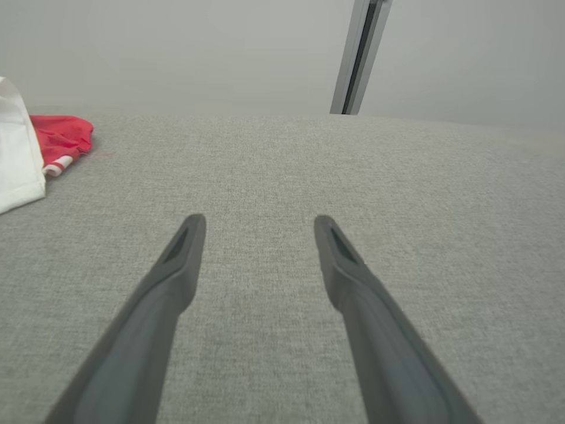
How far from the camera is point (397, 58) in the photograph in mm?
601

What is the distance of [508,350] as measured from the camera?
5.61 inches

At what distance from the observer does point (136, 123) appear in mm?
283

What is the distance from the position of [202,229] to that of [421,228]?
0.157 meters

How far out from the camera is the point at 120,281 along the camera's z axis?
14.8 centimetres

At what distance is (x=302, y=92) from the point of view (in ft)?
2.034

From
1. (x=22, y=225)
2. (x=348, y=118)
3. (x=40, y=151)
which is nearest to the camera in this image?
(x=22, y=225)

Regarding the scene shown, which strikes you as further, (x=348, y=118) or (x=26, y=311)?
(x=348, y=118)

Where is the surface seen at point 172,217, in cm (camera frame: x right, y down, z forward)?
(-7.1, 0.4, 18.4)

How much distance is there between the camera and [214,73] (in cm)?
57.8

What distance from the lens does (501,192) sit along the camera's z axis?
238mm

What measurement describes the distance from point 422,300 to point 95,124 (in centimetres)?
31.7

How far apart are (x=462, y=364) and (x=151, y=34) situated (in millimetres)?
651

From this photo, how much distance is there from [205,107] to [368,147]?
46.1cm

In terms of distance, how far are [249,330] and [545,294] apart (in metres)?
0.171

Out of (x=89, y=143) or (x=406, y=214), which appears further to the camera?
(x=89, y=143)

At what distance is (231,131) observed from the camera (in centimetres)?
29.1

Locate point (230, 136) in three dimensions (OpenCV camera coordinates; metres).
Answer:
(-0.051, -0.075, 0.280)

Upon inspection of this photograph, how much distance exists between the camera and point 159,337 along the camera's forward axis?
6.8cm

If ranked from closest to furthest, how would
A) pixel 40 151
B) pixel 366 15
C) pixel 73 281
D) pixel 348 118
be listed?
pixel 73 281 → pixel 40 151 → pixel 348 118 → pixel 366 15

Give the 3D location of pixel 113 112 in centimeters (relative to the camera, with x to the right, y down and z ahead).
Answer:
(-18.2, -10.7, 29.6)

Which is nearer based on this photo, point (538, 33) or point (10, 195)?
point (10, 195)

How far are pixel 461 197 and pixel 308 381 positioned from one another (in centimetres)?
18.3
